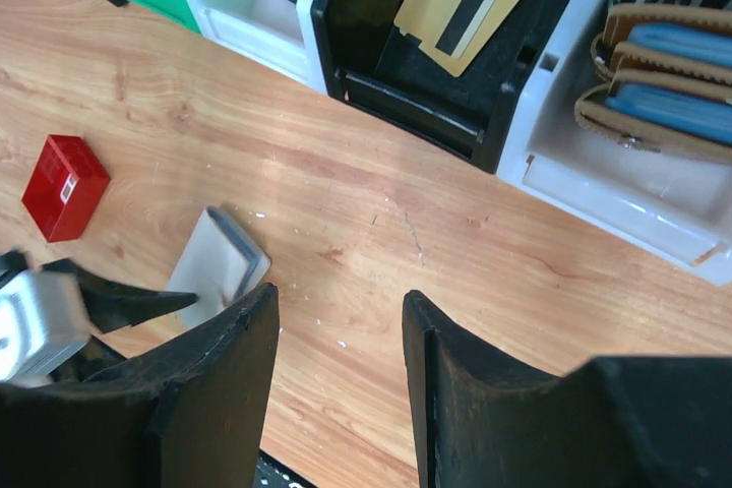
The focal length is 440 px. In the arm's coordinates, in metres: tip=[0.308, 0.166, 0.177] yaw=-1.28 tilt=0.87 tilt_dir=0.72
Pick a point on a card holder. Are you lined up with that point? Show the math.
Card holder: at (644, 136)
Going straight down, the gripper lands at: (456, 244)
Gap right in the image ~ 0.094 m
Gap up in the image ~ 0.055 m
Image right, in the arm's axes = (cos(yaw), sin(yaw)) = (cos(-1.28), sin(-1.28)) = (0.287, -0.958)
Image up, in the arm's axes = (-sin(yaw), cos(yaw)) = (0.958, 0.287)
Move = gap right * image right + gap up * image up = 0.094 * (0.287, -0.958) + 0.055 * (0.958, 0.287) = (0.080, -0.074) m
Target = tip + move = (0.308, 0.166) + (0.080, -0.074) = (0.388, 0.092) m
Distance to move = sqrt(0.080**2 + (-0.074)**2) = 0.109 m
Lined up (within 0.02 m)? 0.109 >= 0.02, so no
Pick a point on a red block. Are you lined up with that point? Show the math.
Red block: at (68, 182)
Going straight down, the gripper lands at: (456, 244)
Gap right in the image ~ -0.406 m
Gap up in the image ~ 0.048 m
Image right, in the arm's axes = (cos(yaw), sin(yaw)) = (cos(-1.28), sin(-1.28)) = (0.287, -0.958)
Image up, in the arm's axes = (-sin(yaw), cos(yaw)) = (0.958, 0.287)
Move = gap right * image right + gap up * image up = -0.406 * (0.287, -0.958) + 0.048 * (0.958, 0.287) = (-0.071, 0.403) m
Target = tip + move = (0.308, 0.166) + (-0.071, 0.403) = (0.237, 0.569) m
Distance to move = sqrt((-0.071)**2 + 0.403**2) = 0.409 m
Lined up (within 0.02 m)? 0.409 >= 0.02, so no
